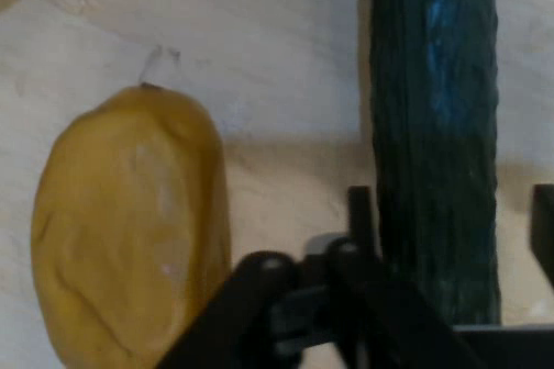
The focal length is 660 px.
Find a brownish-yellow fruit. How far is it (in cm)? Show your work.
Position in the image: (130, 221)
Edges: (32, 232), (227, 223)
Size in pixels = √((227 - 32)² + (232 - 223)²) = 195 px
Actual size ≈ 5.9 cm
Depth = focal length × actual size / size in pixels = 660 × 5.9 / 195 = 20.0 cm
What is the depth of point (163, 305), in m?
0.18
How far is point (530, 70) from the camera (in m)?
0.23
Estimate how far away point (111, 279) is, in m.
0.18
